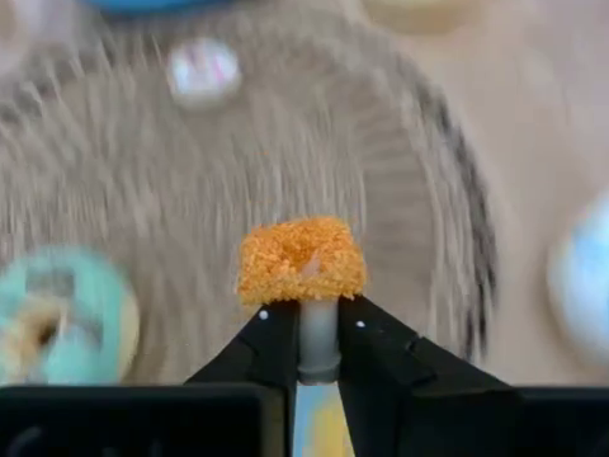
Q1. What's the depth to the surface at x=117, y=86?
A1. 28.0 centimeters

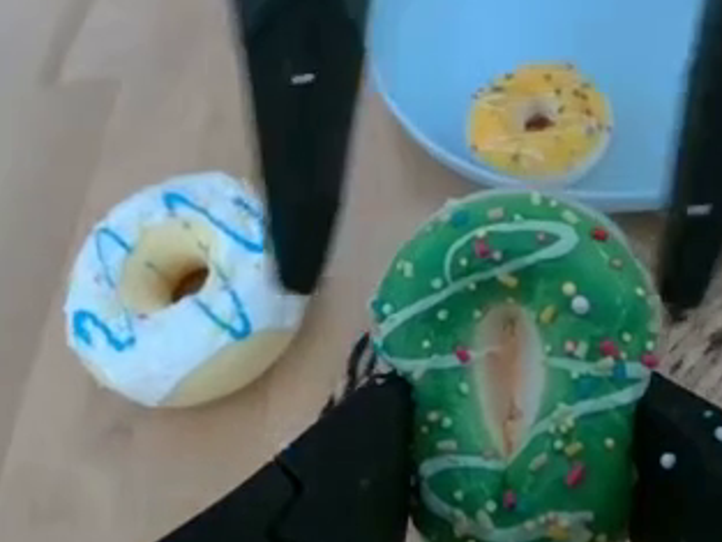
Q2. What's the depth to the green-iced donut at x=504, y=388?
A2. 9.2 centimeters

